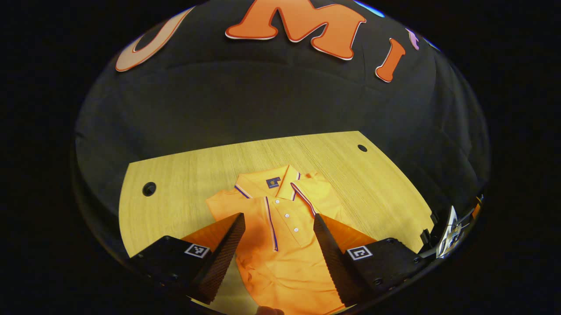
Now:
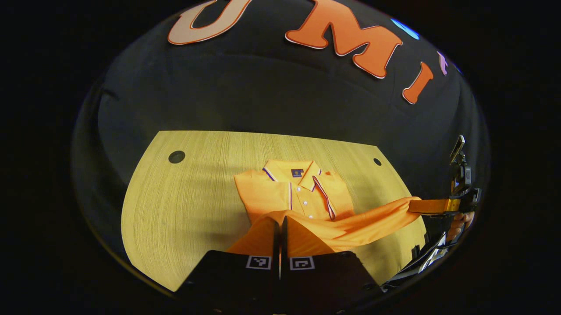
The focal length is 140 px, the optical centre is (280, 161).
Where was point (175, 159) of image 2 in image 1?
[149, 191]
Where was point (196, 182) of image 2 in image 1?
[172, 212]
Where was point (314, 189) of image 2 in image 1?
[295, 197]
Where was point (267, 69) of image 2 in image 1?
[212, 74]
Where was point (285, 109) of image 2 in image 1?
[244, 113]
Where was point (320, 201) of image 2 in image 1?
[304, 210]
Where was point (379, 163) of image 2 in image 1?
[365, 149]
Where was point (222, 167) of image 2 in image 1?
[193, 191]
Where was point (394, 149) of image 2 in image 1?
[378, 132]
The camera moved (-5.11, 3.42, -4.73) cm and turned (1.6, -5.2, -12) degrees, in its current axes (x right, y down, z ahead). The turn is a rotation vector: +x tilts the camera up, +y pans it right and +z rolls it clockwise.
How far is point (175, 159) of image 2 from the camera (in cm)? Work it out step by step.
In image 1: (149, 191)
Lens distortion: too large to triangulate
Estimated depth ≈ 35.5 cm
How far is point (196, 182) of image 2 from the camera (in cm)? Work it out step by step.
In image 1: (172, 212)
Lens distortion: too large to triangulate
Estimated depth ≈ 32.4 cm
